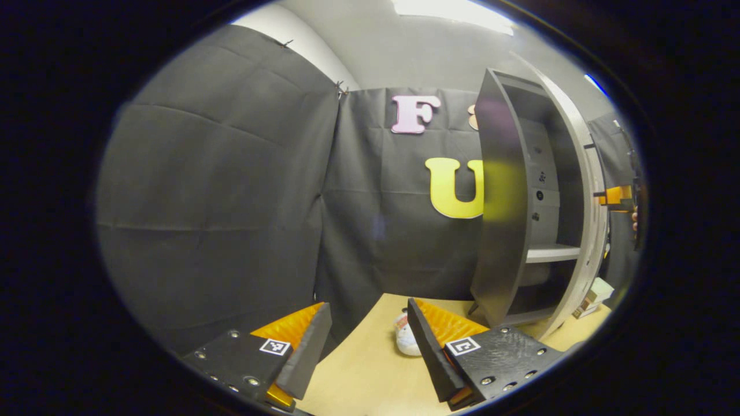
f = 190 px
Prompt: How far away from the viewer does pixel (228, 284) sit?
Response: 477 mm.

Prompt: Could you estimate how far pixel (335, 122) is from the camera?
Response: 1067 mm.

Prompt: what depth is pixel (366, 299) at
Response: 949 mm.

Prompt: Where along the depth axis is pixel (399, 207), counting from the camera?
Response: 929 mm.

